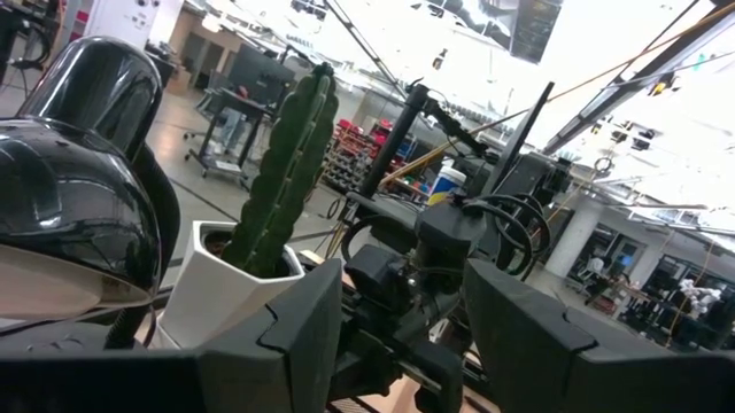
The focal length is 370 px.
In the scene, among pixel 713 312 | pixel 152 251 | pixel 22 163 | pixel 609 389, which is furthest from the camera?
pixel 713 312

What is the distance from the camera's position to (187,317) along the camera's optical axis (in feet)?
1.291

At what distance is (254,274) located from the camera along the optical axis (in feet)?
1.379

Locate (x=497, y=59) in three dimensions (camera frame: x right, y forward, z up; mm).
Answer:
(1343, 3913, 1605)

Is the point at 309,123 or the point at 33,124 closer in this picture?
the point at 33,124

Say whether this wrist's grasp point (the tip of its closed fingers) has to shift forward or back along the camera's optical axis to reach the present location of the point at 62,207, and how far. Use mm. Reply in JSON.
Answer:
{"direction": "forward", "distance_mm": 57}

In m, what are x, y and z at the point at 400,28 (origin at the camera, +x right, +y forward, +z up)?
(0.331, 4.148, 2.047)

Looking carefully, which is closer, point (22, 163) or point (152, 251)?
point (22, 163)

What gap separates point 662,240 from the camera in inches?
165.83

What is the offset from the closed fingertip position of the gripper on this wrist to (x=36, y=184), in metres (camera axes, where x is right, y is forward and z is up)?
(-0.155, 0.050, 0.031)

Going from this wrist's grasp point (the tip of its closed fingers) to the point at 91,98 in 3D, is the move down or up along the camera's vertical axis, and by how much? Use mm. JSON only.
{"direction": "up", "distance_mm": 79}

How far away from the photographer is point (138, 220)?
0.685 feet

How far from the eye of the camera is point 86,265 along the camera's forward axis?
16.7cm

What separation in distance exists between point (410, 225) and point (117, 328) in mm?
809

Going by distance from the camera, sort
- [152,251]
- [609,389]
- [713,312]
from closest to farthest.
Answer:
[609,389], [152,251], [713,312]

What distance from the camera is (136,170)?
24.1cm

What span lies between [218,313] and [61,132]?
250 millimetres

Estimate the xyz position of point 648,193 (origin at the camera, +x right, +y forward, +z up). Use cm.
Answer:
(309.0, 410.1, 19.5)

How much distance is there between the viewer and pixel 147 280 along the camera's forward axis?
0.209 metres

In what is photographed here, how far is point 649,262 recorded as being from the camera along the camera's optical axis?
13.876 ft

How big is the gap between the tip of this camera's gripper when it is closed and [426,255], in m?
0.255

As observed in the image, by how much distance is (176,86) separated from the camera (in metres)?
4.545

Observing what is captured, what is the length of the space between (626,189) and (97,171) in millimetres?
5046

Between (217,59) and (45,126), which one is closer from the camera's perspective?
(45,126)

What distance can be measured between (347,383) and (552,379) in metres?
0.274

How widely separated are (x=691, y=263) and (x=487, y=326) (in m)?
5.436

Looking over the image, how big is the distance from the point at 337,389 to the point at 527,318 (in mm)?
269
